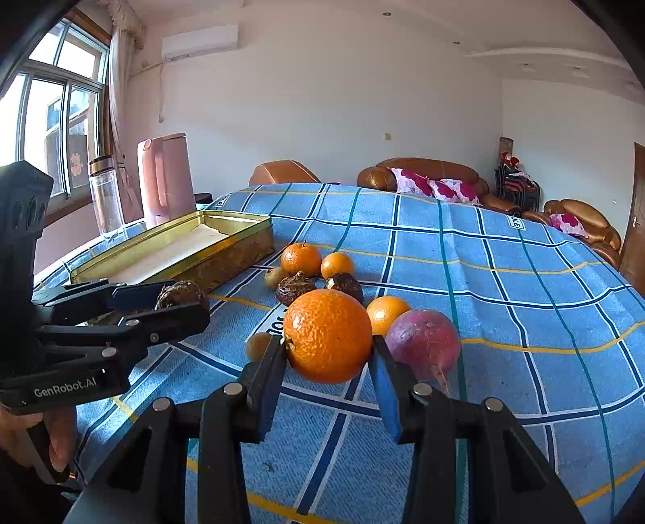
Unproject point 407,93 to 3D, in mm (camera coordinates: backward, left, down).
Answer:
(-2318, -1015, -2277)

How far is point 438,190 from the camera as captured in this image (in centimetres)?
228.4

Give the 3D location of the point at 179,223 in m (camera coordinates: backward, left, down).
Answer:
(-0.388, 0.265, -0.099)

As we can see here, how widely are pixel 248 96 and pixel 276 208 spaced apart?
231.4 cm

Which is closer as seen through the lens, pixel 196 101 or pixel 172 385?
pixel 172 385

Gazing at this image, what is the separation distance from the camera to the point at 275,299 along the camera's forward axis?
0.252 meters

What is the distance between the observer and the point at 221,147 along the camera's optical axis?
6.863 feet

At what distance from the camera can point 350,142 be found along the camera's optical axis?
2.473 metres

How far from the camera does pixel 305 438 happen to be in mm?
123

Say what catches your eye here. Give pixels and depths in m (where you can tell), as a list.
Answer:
- window [53, 120]
- cloth [503, 290]: 0.249 m

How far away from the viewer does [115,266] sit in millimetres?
290

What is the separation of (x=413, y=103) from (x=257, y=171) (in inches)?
89.29

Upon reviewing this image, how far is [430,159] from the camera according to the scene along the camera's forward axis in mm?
2817

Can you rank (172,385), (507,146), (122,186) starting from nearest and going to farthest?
(172,385), (122,186), (507,146)

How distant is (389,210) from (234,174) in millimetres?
2347

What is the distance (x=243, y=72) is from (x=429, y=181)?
89.43 inches

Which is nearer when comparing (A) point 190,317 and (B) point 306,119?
(A) point 190,317

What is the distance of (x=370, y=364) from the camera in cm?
10.6
